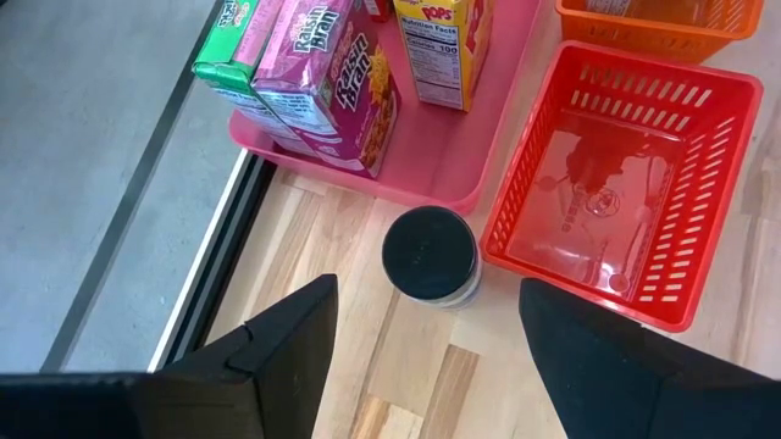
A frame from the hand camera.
From the image, the width of the black-lidded jar is estimated at 0.05 metres.
In this image, the depth of the black-lidded jar is roughly 0.18 metres.
